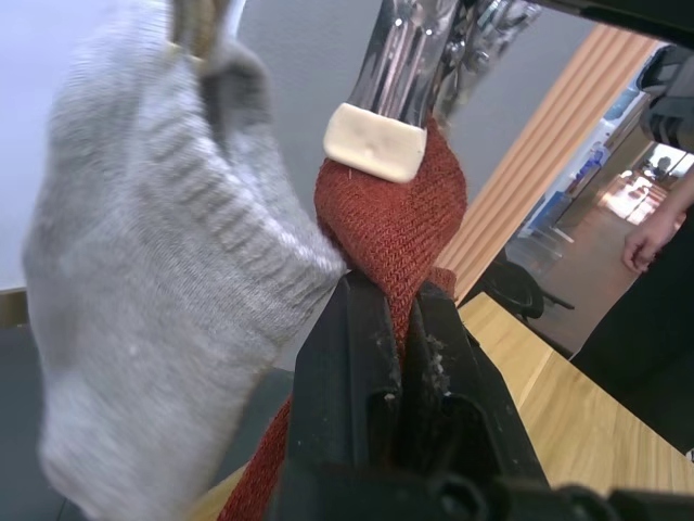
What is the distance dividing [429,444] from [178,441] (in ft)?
0.24

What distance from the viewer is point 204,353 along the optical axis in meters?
0.09

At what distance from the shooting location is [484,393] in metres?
0.06

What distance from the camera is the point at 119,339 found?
10.4 centimetres

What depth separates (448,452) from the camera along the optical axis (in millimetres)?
62

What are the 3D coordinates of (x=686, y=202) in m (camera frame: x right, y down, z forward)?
(0.656, -0.107, 0.810)

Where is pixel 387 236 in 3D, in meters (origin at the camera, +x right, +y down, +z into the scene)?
(0.007, -0.004, 0.080)

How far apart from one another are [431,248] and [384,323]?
0.079 ft

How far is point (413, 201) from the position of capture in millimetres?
88

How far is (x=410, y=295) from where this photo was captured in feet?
0.25

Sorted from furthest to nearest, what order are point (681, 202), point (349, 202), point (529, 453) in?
1. point (681, 202)
2. point (349, 202)
3. point (529, 453)

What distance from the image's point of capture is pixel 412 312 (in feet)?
0.25

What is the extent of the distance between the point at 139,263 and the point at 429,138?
0.07m

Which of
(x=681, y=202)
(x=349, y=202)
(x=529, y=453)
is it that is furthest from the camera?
(x=681, y=202)

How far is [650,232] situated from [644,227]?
0.01 meters

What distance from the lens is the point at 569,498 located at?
1.99 inches

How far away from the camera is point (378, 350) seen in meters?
0.06

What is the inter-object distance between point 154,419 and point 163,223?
1.97 inches

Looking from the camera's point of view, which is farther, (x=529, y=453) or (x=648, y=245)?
(x=648, y=245)

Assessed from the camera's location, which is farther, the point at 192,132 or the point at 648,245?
the point at 648,245

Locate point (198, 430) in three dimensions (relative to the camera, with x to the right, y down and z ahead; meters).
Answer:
(-0.038, 0.043, 0.106)

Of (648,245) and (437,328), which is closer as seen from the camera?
(437,328)

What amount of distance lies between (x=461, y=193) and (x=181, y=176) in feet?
0.20
